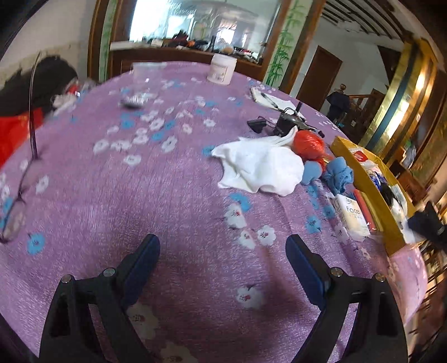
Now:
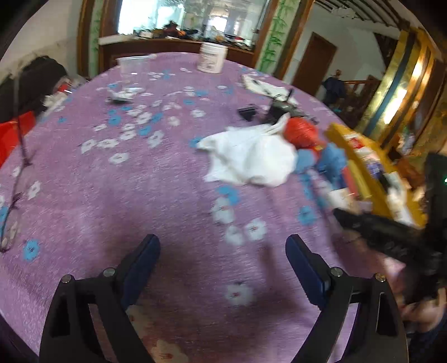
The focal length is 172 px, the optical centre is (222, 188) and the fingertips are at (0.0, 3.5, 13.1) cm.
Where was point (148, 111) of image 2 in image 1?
[161, 117]
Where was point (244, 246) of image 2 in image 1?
[255, 251]
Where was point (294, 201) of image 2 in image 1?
[302, 210]
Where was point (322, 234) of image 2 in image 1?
[328, 242]
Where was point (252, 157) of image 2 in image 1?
[262, 167]
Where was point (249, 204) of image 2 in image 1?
[259, 211]
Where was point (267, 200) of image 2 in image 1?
[276, 209]
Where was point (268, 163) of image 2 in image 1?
[277, 173]
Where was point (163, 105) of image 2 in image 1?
[175, 113]
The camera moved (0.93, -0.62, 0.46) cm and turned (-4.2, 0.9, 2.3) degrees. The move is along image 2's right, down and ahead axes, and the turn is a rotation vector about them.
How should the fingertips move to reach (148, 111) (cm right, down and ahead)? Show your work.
Same point in image 1: (161, 117)
Lens distortion: too large to triangulate
Depth ≈ 23.6 cm
Right of the camera ≈ -11.8 cm
Down from the camera ≈ -12.2 cm
From the fingertips = (right, down, depth) − fingertips = (-11.8, -12.2, 23.6) − (0.0, 3.5, 13.1) = (-11.8, -15.7, 10.5) cm
Between the fingers? no
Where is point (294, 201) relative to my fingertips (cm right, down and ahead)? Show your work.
Same point in image 1: (302, 210)
Lens distortion: small
Without the rotation = (302, 210) rotated by (4.2, -0.9, -2.3) degrees = (299, 194)
Parallax in y = 194 − 201 = -7 px, too small to triangulate
Depth ≈ 18.3 cm
Right of the camera ≈ 8.1 cm
Down from the camera ≈ 1.5 cm
From the fingertips = (right, down, depth) − fingertips = (8.1, 1.5, 18.3) − (0.0, 3.5, 13.1) = (8.1, -2.0, 5.2) cm
Between the fingers? no
